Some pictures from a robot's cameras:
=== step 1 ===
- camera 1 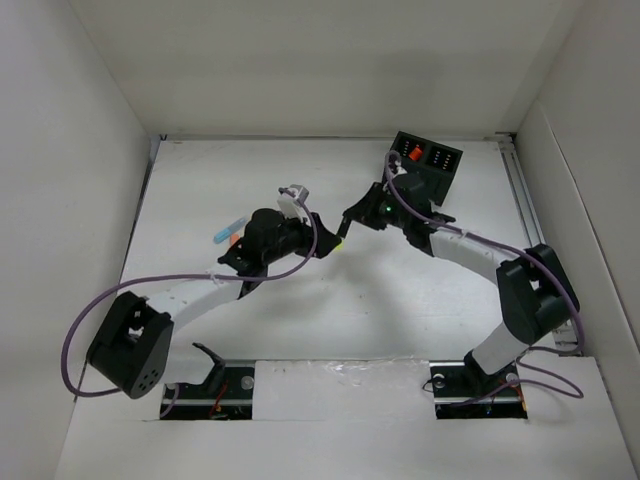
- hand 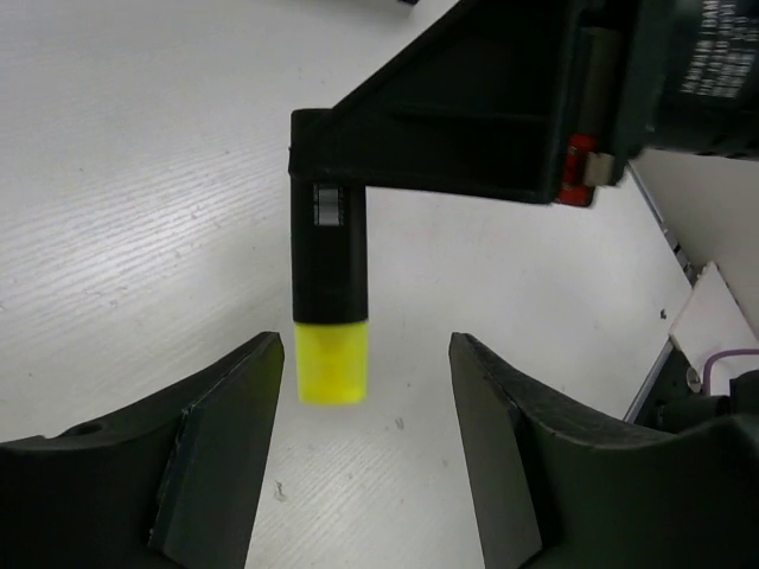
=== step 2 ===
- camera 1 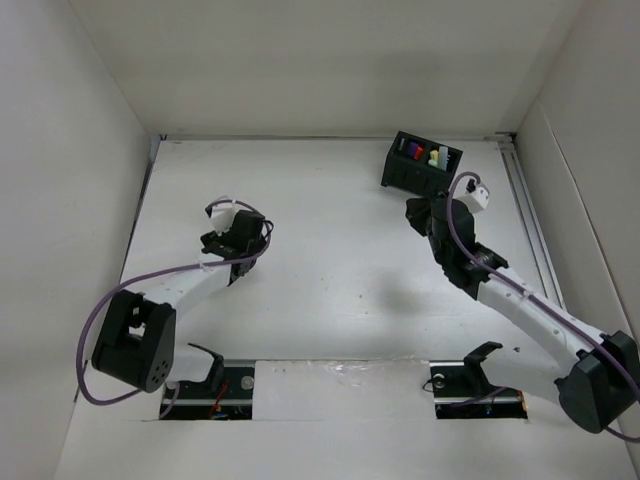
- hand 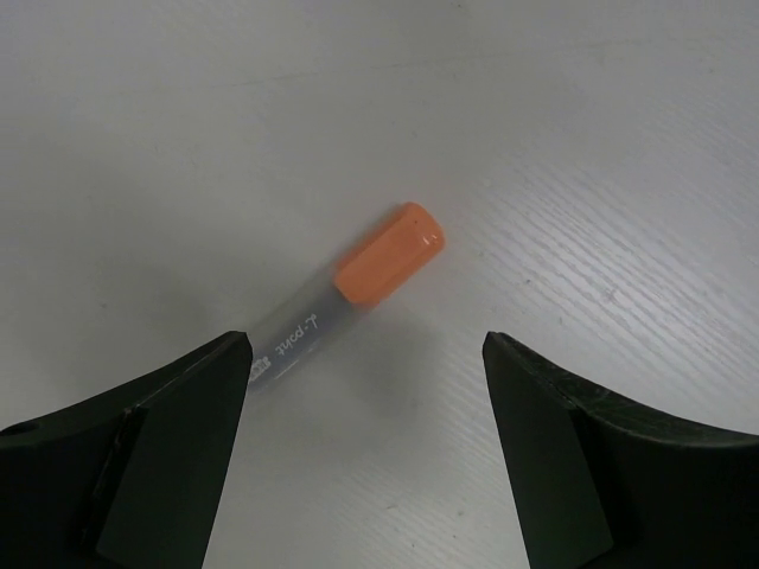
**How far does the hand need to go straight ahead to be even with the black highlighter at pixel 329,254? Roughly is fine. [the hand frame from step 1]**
About 1 inch.

